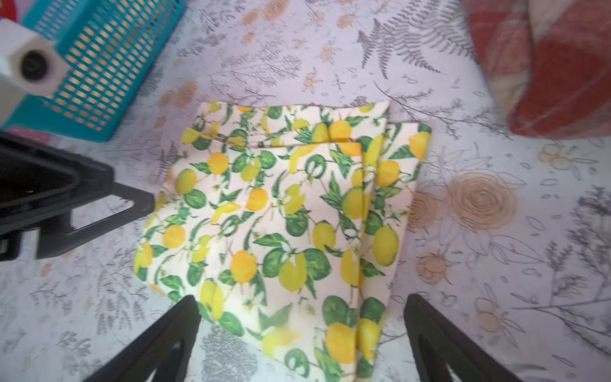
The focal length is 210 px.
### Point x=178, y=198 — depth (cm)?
Approx. 21.7cm

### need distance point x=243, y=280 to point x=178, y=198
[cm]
Approx. 11.0cm

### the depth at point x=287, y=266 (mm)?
Approx. 164mm

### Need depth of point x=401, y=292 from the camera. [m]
Approx. 0.151m

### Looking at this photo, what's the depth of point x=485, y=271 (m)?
Approx. 0.138m

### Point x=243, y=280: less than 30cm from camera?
Yes

